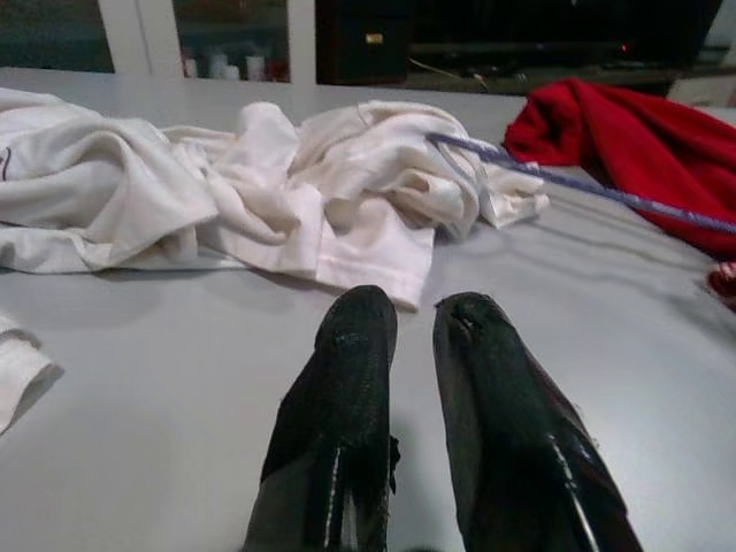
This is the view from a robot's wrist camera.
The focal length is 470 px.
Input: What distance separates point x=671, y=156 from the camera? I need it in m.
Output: 0.397 meters.
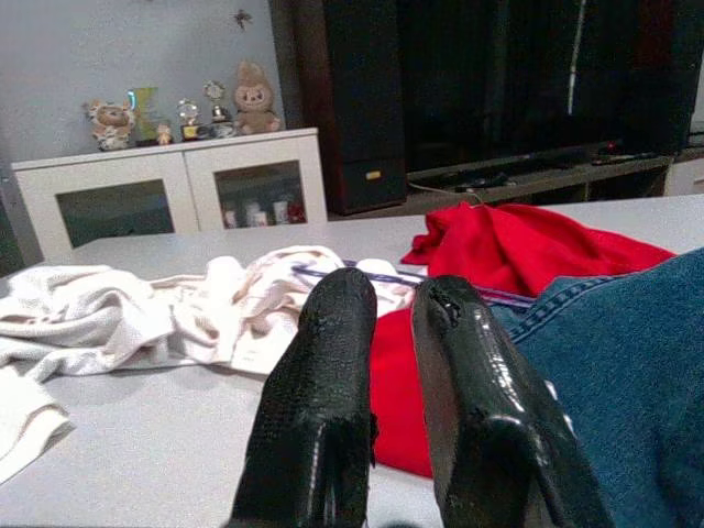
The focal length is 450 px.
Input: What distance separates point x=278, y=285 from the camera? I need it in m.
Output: 0.391 meters.
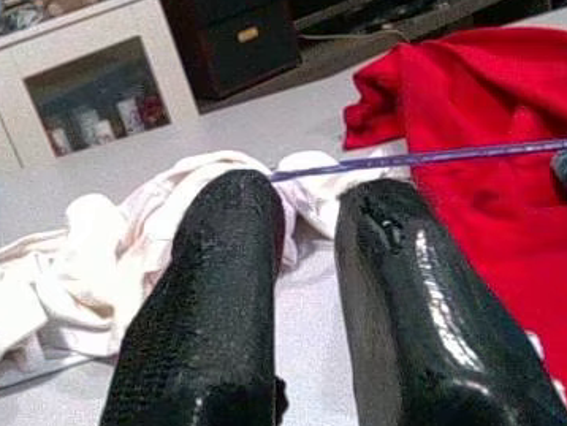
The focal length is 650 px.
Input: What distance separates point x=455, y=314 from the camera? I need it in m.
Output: 0.066 meters.
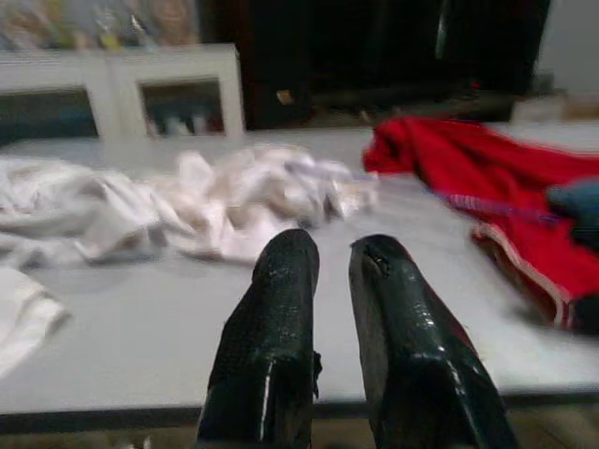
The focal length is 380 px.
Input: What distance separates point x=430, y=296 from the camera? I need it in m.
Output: 0.069 meters.
